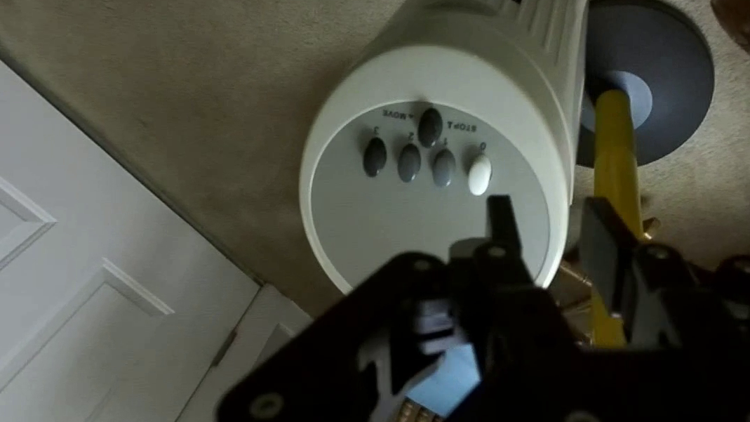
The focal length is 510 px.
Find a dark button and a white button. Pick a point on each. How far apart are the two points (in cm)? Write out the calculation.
Dark button: at (429, 126), depth ≈ 24.0 cm
White button: at (479, 175), depth ≈ 24.3 cm
Gap across the image ≈ 3.3 cm
Depth gap = 24.3 - 24.0 = 0.3 cm
Distance = sqrt(gap across the image^2 + depth gap^2) = sqrt(3.3^2 + 0.3^2) = 3.3 cm
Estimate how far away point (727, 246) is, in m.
1.127
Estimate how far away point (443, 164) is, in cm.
24.5
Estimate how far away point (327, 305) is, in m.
1.606
